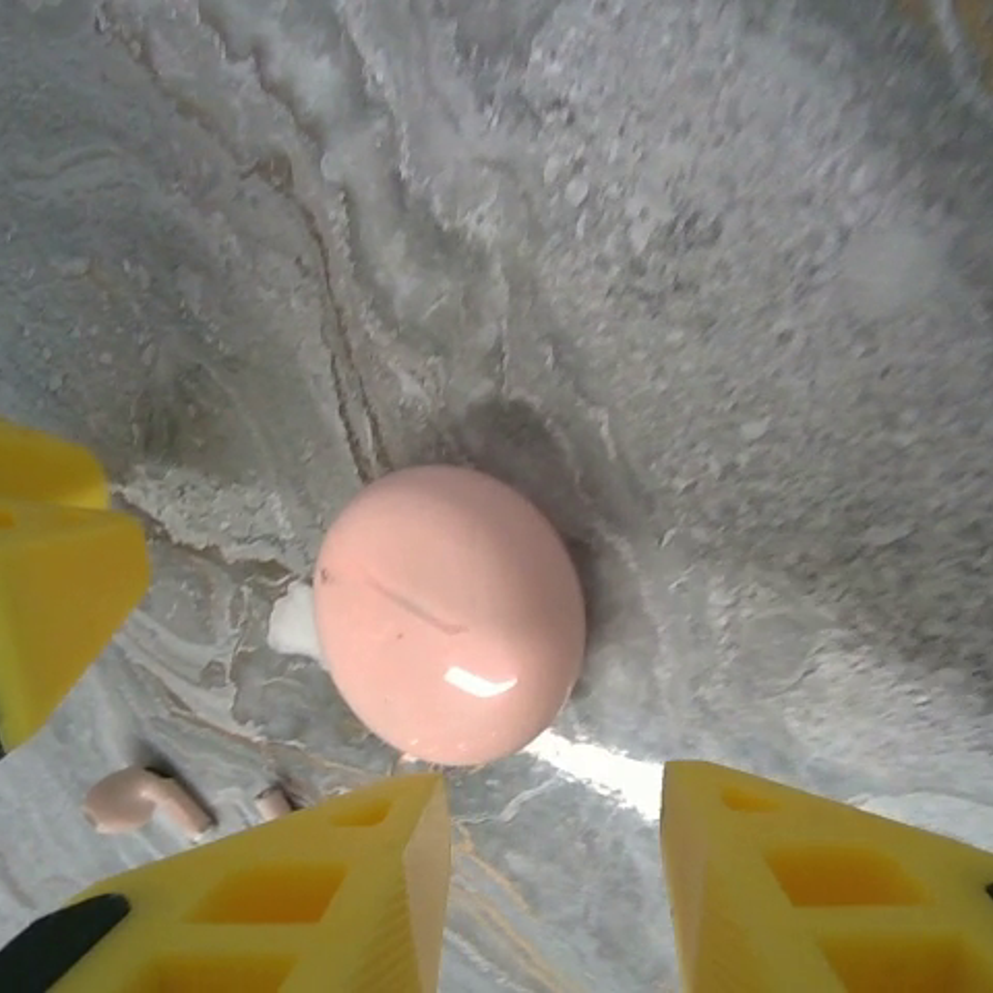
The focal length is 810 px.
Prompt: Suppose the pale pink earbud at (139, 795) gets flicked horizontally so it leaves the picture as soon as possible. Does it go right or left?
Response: Left

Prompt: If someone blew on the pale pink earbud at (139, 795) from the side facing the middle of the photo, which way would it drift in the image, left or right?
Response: Left

